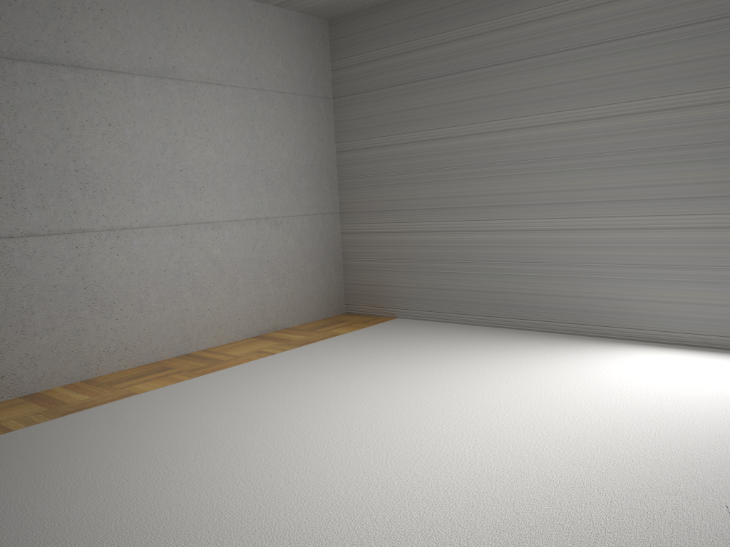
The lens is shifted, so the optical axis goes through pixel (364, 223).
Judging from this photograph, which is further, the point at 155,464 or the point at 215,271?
the point at 215,271

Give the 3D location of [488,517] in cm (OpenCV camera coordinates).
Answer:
(46, 109, 234)

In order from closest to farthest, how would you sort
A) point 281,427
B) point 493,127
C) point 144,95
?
point 281,427 → point 144,95 → point 493,127

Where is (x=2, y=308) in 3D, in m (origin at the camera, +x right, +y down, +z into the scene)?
(-2.44, 0.58, 4.23)

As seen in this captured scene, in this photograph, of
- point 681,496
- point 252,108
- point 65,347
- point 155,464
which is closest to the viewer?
point 681,496

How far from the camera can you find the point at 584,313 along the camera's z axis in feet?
16.7

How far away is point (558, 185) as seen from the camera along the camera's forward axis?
5.16m

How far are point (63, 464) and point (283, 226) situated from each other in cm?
336

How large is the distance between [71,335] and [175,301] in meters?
0.87

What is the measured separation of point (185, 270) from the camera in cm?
531

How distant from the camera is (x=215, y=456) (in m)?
3.06

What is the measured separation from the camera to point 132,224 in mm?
4963

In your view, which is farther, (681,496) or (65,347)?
(65,347)

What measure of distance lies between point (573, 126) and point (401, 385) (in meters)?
2.53

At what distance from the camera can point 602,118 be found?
4.90 metres

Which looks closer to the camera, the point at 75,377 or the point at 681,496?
the point at 681,496

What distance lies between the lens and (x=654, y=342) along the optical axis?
15.6 feet

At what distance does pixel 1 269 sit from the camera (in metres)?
4.23

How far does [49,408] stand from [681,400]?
378cm

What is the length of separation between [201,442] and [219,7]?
3.91 metres

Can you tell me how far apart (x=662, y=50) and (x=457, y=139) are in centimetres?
184

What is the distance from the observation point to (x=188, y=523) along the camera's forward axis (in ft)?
7.96

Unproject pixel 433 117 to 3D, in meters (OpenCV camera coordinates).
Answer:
(0.64, -1.00, 5.92)
